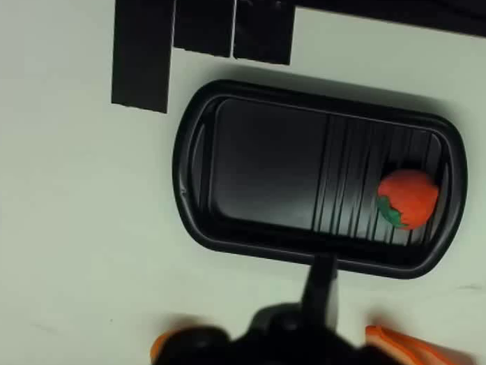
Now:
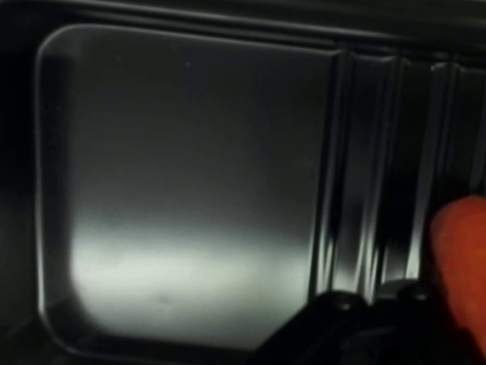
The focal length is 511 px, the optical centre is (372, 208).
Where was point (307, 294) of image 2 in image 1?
[316, 205]
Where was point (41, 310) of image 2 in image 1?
[209, 207]
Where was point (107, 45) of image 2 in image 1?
[245, 107]
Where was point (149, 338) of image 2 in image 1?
[252, 220]
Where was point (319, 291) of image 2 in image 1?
[321, 203]
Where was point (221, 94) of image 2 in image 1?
[287, 127]
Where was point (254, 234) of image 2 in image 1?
[296, 180]
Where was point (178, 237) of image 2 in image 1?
[267, 180]
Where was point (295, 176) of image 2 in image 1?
[313, 158]
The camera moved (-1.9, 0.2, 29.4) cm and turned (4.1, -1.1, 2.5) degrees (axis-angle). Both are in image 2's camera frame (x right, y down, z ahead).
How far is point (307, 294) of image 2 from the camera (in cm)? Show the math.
Match in image 1: (316, 205)
Lens distortion: small
Corrected for the turn = (316, 205) rotated by (-4.1, 1.1, -2.5) degrees = (327, 244)
Shift in y = 244 - 294 = -50 px
Pixels from centre = 244 - 208 = 36 px
Depth = (focal length * move down - pixels from centre * move ahead) / shift = (511 * 0.2 - 36 * 29.4) / (-50) = (102.2 - 1058.4) / (-50) = -956.2 / (-50) = 19.1 cm
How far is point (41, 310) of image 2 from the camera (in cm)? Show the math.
Match in image 1: (209, 207)
Lens distortion: small
Corrected for the turn = (209, 207) rotated by (-4.1, 1.1, -2.5) degrees = (220, 250)
Shift in x = 220 - 41 = 179 px
Pixels from centre = 220 - 372 = -152 px
Depth = (focal length * move right - pixels from centre * move ahead) / shift = (511 * (-1.9) - (-152) * 29.4) / 179 = (-970.9 - (-4468.8)) / 179 = 3497.9 / 179 = 19.5 cm
